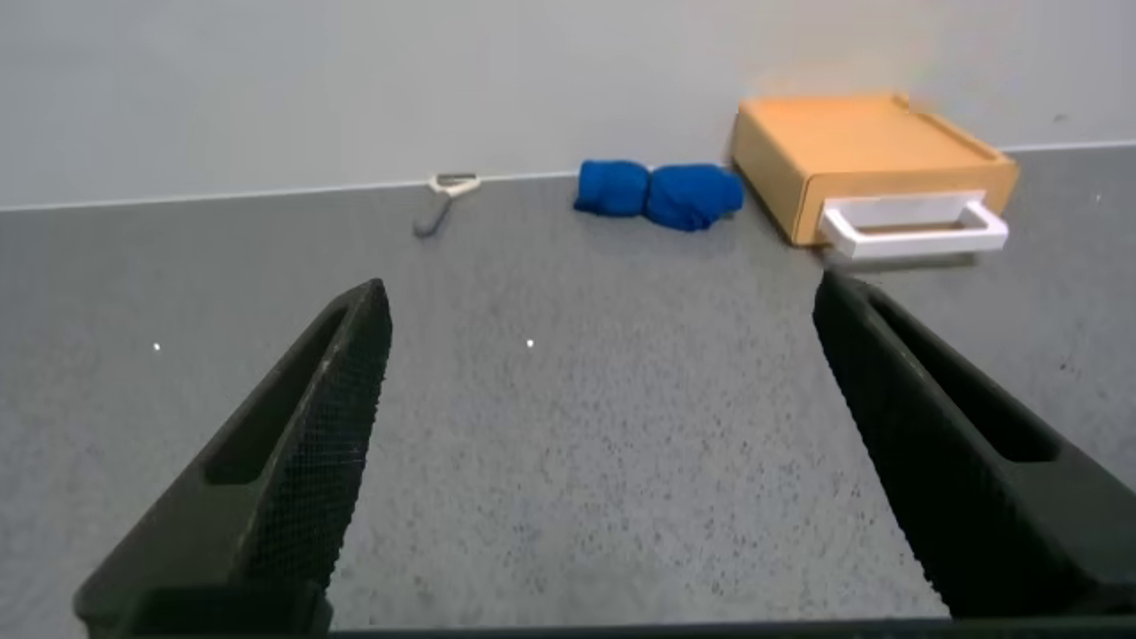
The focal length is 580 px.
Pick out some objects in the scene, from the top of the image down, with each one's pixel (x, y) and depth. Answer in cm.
orange wooden box: [797, 153], 55.8 cm
white and gray tool: [449, 187], 68.8 cm
blue cloth: [606, 189], 60.4 cm
blue cloth: [693, 197], 58.5 cm

